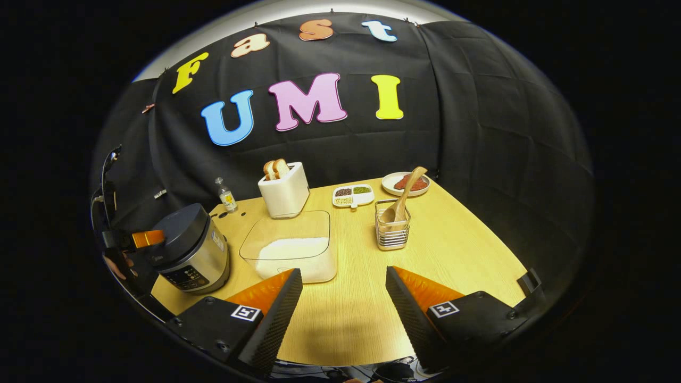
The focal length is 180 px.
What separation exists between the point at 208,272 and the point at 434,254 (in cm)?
54.9

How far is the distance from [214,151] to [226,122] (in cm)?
19.4

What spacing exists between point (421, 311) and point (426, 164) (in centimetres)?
109.3

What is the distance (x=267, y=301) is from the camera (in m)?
0.080

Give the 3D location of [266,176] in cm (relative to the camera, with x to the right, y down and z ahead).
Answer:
(-26.6, -7.8, 56.7)

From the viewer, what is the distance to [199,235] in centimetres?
28.0

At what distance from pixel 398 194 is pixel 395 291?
1.815 ft

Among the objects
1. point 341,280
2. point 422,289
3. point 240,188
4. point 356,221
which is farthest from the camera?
point 240,188

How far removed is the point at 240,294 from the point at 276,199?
511 millimetres

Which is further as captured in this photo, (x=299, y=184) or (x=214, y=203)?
(x=214, y=203)

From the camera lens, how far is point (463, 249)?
0.332 metres

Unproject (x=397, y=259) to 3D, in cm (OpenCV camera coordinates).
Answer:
(13.3, 17.4, 36.7)

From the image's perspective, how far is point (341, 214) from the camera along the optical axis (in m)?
0.591

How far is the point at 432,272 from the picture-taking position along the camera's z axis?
304 mm

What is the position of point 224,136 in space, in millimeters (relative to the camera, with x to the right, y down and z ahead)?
(-619, -354, 692)

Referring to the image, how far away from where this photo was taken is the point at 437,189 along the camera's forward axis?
0.625 meters

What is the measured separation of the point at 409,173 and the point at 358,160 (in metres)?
0.287

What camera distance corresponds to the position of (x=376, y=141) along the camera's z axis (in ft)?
2.852

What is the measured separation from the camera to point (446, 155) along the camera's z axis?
0.907 m

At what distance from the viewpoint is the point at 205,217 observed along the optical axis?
0.341 m

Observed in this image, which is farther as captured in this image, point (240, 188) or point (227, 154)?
point (240, 188)

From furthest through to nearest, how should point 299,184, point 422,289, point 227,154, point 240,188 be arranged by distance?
point 240,188, point 227,154, point 299,184, point 422,289

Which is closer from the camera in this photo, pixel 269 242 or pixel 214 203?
pixel 269 242
